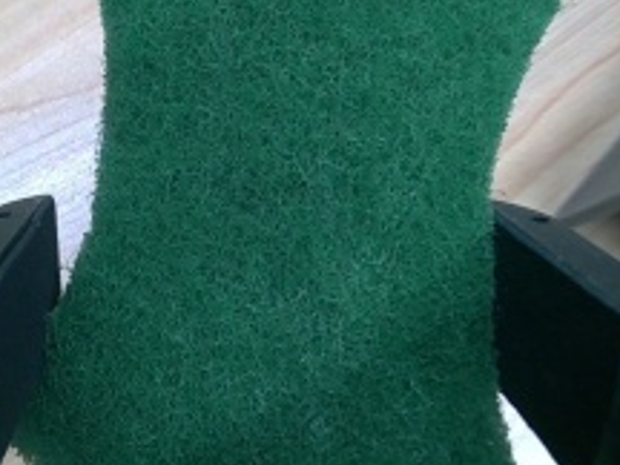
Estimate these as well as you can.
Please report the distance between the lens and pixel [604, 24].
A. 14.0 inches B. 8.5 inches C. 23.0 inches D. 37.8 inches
B.
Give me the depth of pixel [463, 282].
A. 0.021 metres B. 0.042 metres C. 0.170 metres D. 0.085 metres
D.
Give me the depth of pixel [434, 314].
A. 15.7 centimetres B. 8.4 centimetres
B.
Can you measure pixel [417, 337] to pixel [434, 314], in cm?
0.4 centimetres.
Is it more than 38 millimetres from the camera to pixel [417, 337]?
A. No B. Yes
B.
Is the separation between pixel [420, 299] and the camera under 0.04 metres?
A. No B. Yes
A.
